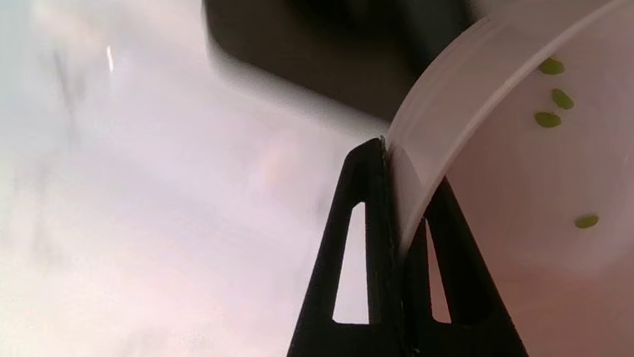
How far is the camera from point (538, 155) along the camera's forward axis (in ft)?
0.555

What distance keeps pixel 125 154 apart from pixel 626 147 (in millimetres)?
350

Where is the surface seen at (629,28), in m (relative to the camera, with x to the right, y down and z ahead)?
(0.084, -0.040, 0.144)

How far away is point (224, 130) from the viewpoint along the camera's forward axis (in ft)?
1.272

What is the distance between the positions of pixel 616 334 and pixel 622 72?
0.083 m

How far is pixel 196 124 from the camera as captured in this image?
1.279 feet

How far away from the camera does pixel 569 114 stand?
0.537 feet

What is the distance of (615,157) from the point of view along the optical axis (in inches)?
6.54

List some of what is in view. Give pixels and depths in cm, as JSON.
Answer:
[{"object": "pink bowl", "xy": [633, 210], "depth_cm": 17.1}]

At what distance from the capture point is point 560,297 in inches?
7.14

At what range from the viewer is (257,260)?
459 millimetres

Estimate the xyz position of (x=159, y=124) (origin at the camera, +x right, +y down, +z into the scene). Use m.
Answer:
(-0.112, -0.039, 0.395)

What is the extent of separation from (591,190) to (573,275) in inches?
1.20

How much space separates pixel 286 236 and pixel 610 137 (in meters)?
0.301

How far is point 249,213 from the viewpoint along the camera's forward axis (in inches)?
16.90
